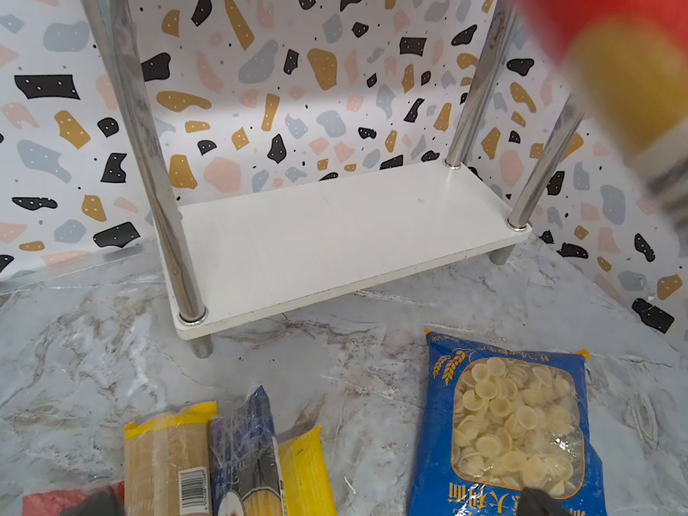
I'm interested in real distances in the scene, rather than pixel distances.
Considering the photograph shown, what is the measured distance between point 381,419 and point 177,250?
0.265 m

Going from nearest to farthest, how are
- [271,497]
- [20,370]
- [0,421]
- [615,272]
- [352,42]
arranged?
[271,497], [0,421], [20,370], [352,42], [615,272]

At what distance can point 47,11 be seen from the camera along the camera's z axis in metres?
0.389

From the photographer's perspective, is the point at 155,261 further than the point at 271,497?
Yes

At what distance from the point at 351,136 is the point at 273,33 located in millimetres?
206

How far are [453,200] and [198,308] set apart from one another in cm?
40.4

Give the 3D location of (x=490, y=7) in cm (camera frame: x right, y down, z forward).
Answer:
(24.1, -37.9, 68.0)

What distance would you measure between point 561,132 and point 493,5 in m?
0.321

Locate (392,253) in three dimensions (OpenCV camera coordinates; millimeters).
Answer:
(62, -1, 495)

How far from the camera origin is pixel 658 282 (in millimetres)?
592

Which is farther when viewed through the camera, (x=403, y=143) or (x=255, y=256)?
(x=403, y=143)

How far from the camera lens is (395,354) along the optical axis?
46.4 centimetres

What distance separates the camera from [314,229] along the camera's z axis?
1.674ft

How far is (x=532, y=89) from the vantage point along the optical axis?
0.698m

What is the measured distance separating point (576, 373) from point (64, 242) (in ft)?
2.170

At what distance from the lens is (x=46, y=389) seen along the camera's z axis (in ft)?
1.247

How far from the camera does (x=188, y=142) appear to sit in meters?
0.534

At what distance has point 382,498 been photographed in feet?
1.127

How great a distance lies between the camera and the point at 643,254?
603mm

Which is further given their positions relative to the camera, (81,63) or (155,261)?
(155,261)

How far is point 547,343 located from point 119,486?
0.520 meters

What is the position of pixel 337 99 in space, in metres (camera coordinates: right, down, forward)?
(-0.012, -0.228, 0.624)

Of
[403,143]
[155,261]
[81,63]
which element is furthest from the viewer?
[403,143]
